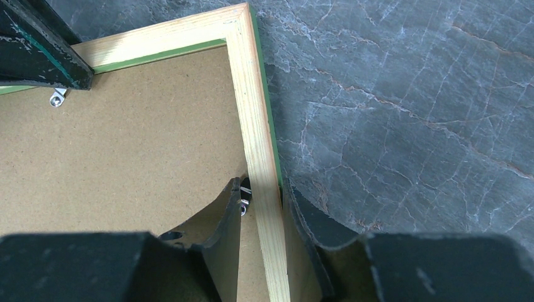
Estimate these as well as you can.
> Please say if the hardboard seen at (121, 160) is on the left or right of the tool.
left
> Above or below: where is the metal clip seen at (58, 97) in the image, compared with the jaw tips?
above
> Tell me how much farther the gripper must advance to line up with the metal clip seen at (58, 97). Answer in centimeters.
4.9
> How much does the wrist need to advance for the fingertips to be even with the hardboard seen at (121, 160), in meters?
0.019
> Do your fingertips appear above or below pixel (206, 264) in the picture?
above
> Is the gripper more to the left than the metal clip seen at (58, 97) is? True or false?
false
